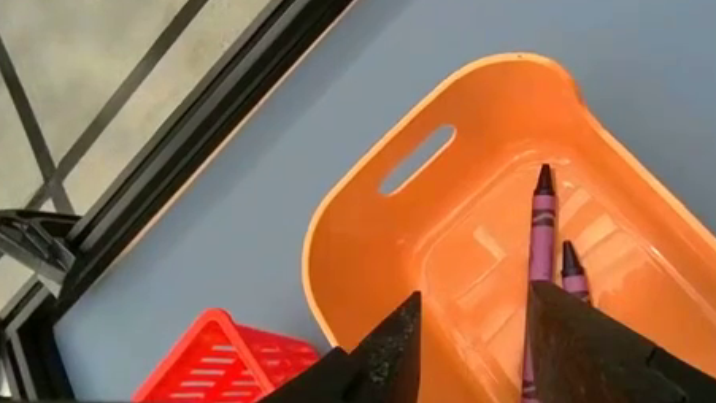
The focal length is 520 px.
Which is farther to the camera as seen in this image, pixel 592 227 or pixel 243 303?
pixel 243 303

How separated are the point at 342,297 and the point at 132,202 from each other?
16.8cm

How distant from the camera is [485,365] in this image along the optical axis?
0.189 metres

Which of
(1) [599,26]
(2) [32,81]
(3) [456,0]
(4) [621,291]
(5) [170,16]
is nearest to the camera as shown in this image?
(4) [621,291]

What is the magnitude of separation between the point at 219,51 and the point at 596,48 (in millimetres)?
1476

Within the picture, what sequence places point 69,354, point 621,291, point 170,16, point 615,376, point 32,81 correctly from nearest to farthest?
point 615,376
point 621,291
point 69,354
point 170,16
point 32,81

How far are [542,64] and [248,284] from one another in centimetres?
17.8

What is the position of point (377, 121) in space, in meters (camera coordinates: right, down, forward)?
(0.009, -0.037, 0.238)

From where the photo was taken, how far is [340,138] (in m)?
0.247

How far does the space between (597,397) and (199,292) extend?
0.241 m

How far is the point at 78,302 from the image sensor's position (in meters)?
0.326

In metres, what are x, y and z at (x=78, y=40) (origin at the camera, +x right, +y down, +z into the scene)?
(-0.975, -0.565, 1.930)

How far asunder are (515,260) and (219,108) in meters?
0.167

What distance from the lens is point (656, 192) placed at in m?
0.135

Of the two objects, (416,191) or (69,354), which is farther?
(69,354)

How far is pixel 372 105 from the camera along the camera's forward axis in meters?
0.241

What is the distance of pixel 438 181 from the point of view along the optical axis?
0.189 m

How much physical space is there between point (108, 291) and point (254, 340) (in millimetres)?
163

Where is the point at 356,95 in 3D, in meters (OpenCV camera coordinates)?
(0.000, -0.050, 0.246)

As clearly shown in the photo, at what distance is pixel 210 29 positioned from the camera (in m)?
1.574

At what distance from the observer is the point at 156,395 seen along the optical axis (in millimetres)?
209

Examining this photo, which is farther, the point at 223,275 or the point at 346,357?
the point at 223,275

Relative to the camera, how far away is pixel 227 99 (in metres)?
0.268
